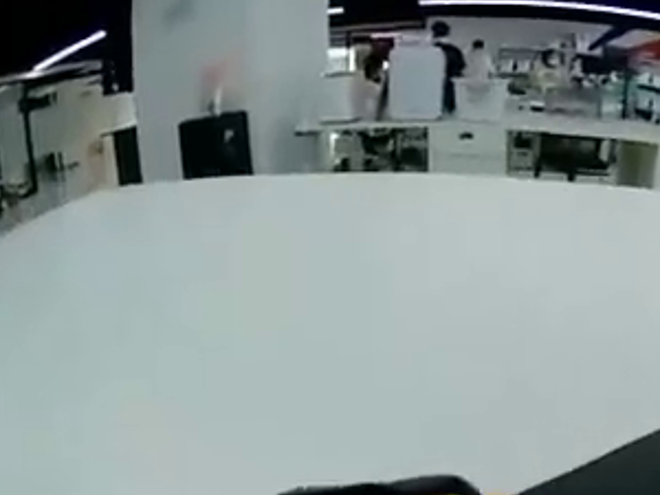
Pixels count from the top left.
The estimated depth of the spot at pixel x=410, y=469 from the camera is 259 mm.
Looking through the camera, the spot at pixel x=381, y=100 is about 2433 mm away.
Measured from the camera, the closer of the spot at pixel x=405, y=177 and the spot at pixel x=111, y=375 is the spot at pixel x=111, y=375.
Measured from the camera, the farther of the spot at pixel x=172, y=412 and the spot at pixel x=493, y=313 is the spot at pixel x=493, y=313.
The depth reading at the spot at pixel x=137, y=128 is 2676 mm.
